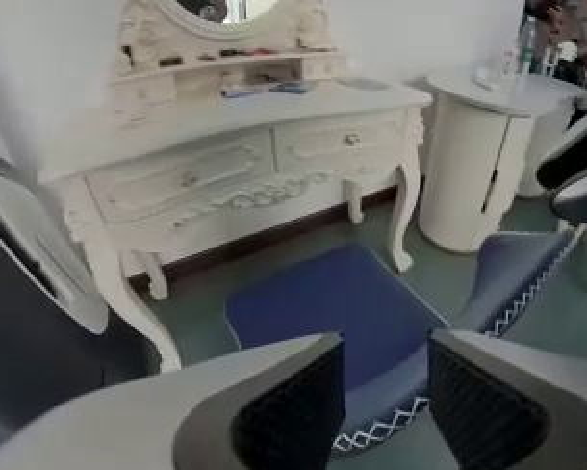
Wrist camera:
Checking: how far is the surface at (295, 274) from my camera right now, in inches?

29.0 inches

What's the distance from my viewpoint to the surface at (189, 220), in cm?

68.8 centimeters

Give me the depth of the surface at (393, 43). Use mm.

1020 millimeters

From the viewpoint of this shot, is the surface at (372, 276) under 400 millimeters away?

Nope

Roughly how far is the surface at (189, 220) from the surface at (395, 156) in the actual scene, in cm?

59.2 centimeters

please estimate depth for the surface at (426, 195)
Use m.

1.248 meters

